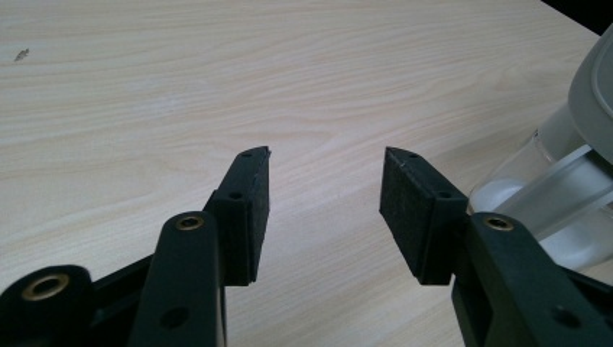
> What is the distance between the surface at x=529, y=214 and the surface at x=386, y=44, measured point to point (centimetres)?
25.1
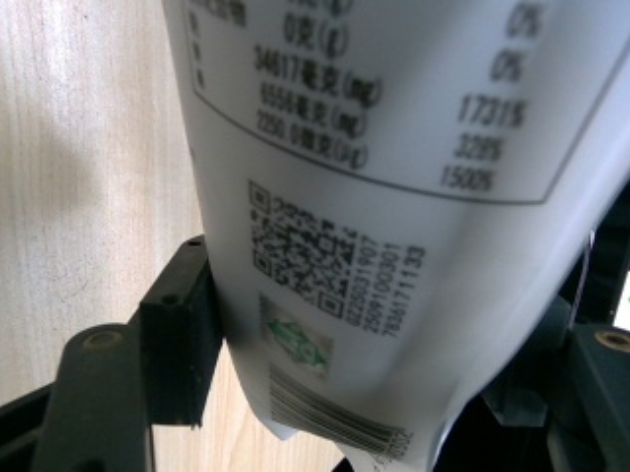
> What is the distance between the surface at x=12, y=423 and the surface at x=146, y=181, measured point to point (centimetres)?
12.1
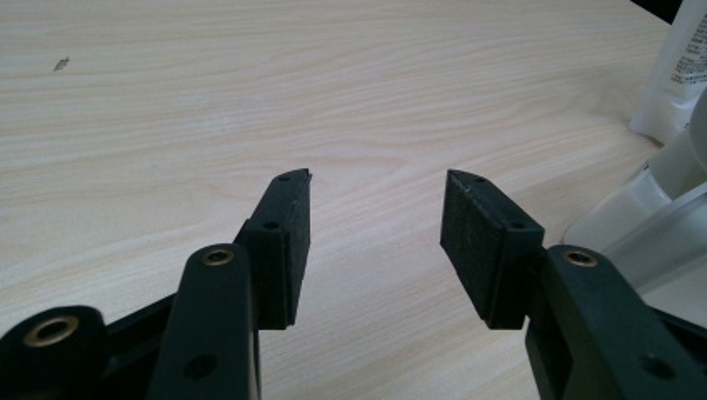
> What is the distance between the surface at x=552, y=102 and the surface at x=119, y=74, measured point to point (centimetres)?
34.2
